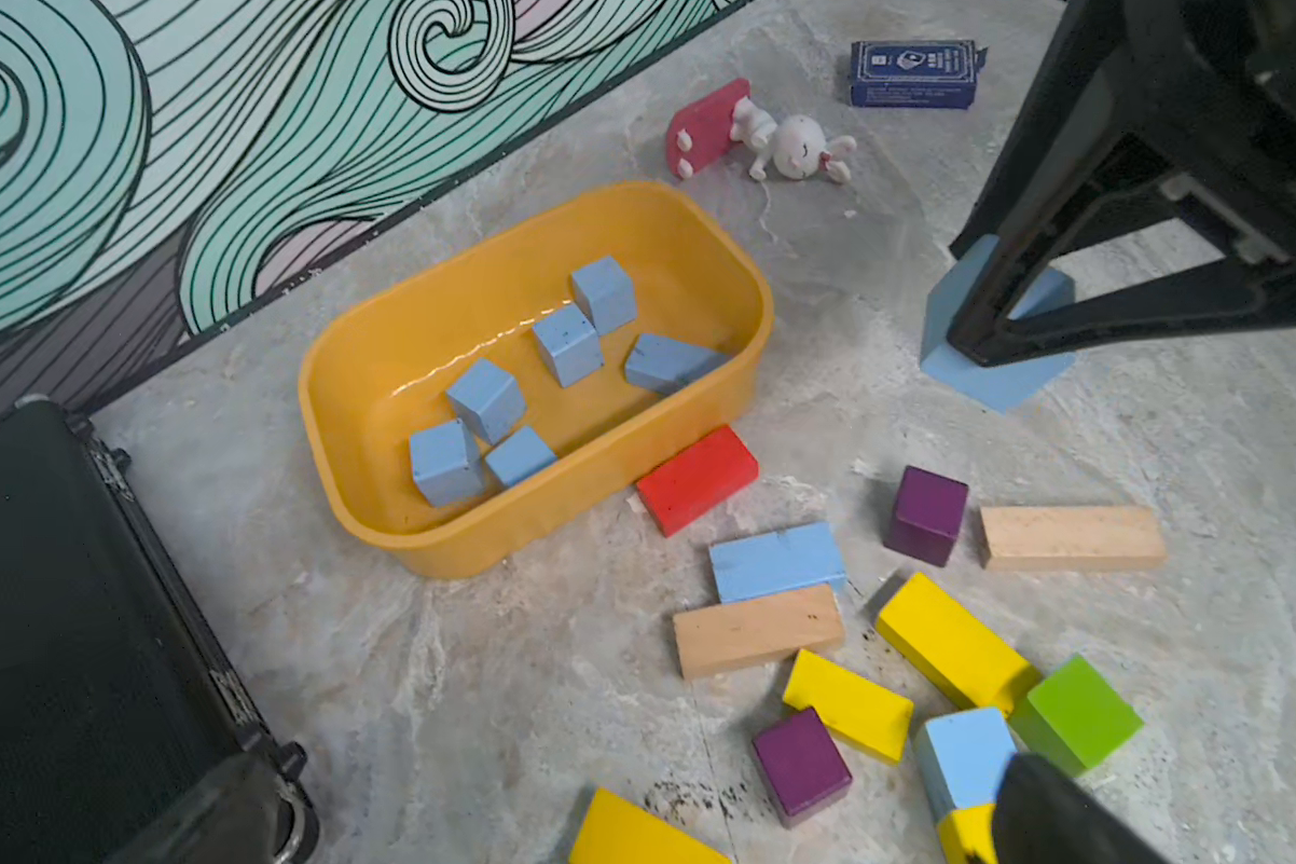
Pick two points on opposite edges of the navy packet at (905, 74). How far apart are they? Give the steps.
Physical size ≈ 9.6 cm
Edges: (849, 74), (979, 74)
Apparent size = 979 - 849 = 130 px
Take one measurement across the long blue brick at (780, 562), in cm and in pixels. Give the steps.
Physical size ≈ 6.1 cm
Edges: (714, 574), (840, 553)
Apparent size = √((840 - 714)² + (574 - 553)²) = 128 px
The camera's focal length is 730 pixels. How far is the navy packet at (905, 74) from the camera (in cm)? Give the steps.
Distance from the camera = focal length · physical size / apparent size = 730 · 9.6 / 130 = 53.9 cm
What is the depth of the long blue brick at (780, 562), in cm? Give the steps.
Distance from the camera = focal length · physical size / apparent size = 730 · 6.1 / 128 = 34.8 cm
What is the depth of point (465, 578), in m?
0.386
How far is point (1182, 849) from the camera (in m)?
0.276
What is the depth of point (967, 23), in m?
0.626
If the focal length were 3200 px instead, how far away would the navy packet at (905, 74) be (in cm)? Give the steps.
Distance from the camera = focal length · physical size / apparent size = 3200 · 9.6 / 130 = 236.3 cm
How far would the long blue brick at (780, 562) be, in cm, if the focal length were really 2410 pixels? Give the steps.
Distance from the camera = focal length · physical size / apparent size = 2410 · 6.1 / 128 = 114.9 cm
